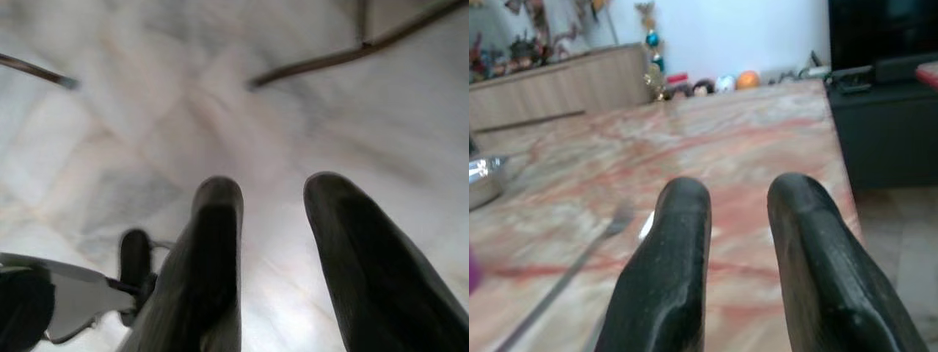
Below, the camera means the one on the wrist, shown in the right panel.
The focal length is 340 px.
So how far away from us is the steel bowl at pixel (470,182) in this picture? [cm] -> 49.3
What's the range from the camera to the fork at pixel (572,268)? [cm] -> 30.5
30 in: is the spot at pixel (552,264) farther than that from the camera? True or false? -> False.
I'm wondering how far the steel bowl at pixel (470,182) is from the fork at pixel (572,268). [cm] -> 29.4
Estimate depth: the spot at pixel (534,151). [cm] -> 73.5
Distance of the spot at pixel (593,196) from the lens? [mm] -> 447
